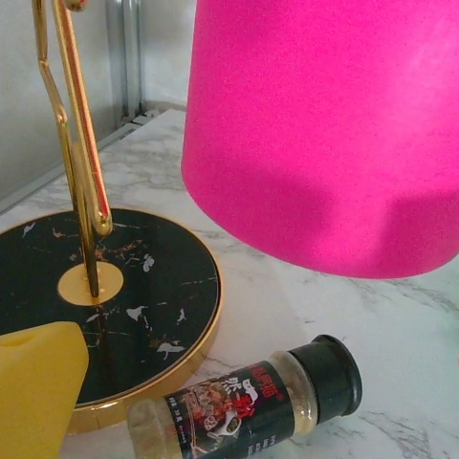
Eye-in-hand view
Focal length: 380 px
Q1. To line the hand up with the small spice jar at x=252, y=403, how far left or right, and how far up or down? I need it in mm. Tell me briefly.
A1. I'd say 9 millimeters left and 73 millimeters down.

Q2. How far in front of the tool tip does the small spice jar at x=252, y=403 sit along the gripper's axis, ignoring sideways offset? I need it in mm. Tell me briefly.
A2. Around 35 millimeters to go.

